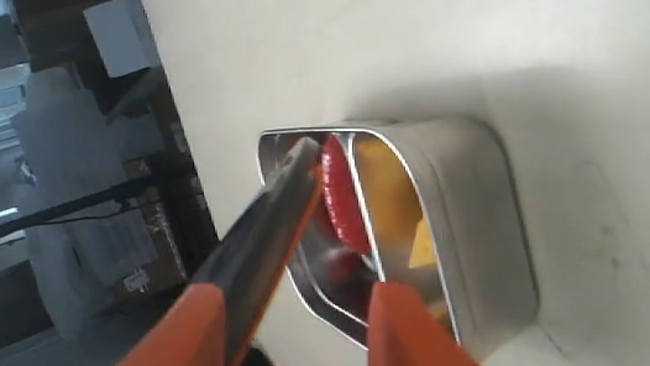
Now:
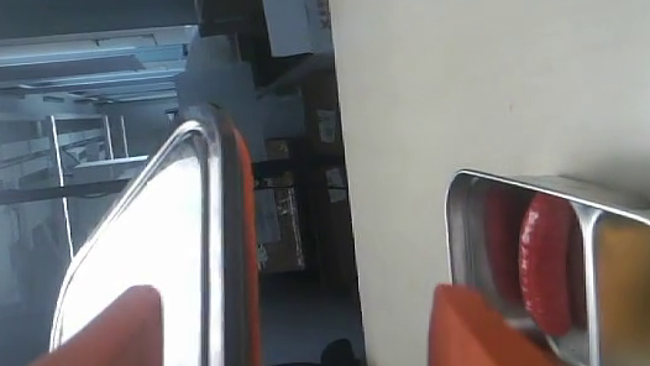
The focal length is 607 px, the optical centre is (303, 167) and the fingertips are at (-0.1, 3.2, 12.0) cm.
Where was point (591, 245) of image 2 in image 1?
[353, 163]
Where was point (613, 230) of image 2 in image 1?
[366, 147]
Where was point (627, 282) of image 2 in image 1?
[390, 188]
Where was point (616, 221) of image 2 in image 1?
[365, 139]
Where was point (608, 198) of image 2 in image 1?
[360, 124]
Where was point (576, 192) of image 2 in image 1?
[342, 125]
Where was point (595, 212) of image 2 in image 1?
[350, 135]
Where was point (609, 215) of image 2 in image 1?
[359, 135]
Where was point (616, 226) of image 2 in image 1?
[366, 144]
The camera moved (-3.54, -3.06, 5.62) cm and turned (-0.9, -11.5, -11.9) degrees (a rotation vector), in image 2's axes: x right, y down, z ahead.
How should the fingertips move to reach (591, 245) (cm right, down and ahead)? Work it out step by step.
In image 1: (353, 163)
Lens distortion: small
Without the rotation = (353, 163) rotated by (0.9, 11.5, 11.9) degrees = (479, 177)
Shift in x = 479 - 591 = -112 px
Pixels from centre = 479 - 303 = 176 px
Depth = (focal length × move right - pixels from centre × move ahead) / shift = (607 × (-3.54) - 176 × 5.62) / (-112) = (-2148.78 - 989.12) / (-112) = -3137.9 / (-112) = 28.0 cm
Right of the camera ≈ 13.1 cm
Down from the camera ≈ 3.6 cm
From the fingertips = (right, down, depth) - fingertips = (13.1, 3.6, 28.0) - (-0.1, 3.2, 12.0) = (13.2, 0.4, 16.0) cm
Between the fingers? no
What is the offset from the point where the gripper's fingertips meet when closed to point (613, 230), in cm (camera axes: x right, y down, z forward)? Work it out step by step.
In image 1: (366, 147)
Lens distortion: small
Without the rotation = (366, 147) rotated by (0.9, 11.5, 11.9) degrees = (497, 163)
Shift in x = 497 - 613 = -116 px
Pixels from centre = 497 - 303 = 194 px
Depth = (focal length × move right - pixels from centre × move ahead) / shift = (607 × (-3.54) - 194 × 5.62) / (-116) = (-2148.78 - 1090.28) / (-116) = -3239.06 / (-116) = 27.9 cm
Right of the camera = (x - centre x) × depth / focal length = (613 - 303) × 27.9 / 607 = 14.2 cm
Down from the camera = (y - centre y) × depth / focal length = (230 - 167) × 27.9 / 607 = 2.9 cm
From the fingertips = (right, down, depth) - fingertips = (14.2, 2.9, 27.9) - (-0.1, 3.2, 12.0) = (14.3, -0.3, 15.9) cm
Between the fingers? no
